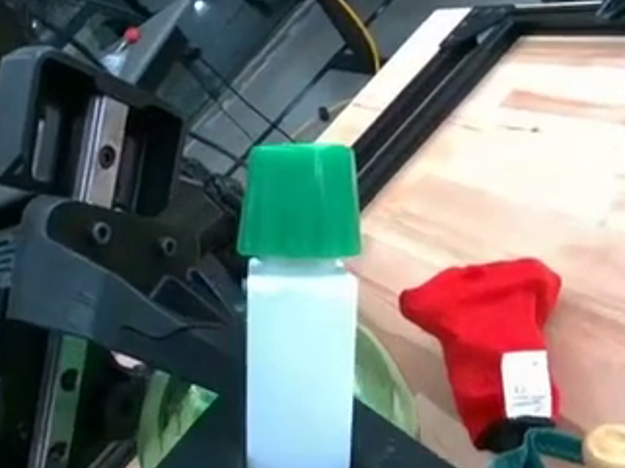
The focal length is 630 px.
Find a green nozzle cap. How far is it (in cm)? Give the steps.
Position in the image: (300, 205)
Edge pixels: (244, 201), (357, 201)
Size in pixels = 357 - 244 = 113 px
Actual size ≈ 1.4 cm
Distance from the camera = focal length · actual size / size in pixels = 630 · 1.4 / 113 = 7.8 cm
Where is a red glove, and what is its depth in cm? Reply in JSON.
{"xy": [481, 307], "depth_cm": 41.0}
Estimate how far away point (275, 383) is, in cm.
8.0
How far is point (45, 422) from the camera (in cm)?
17.1
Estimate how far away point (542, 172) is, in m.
0.530
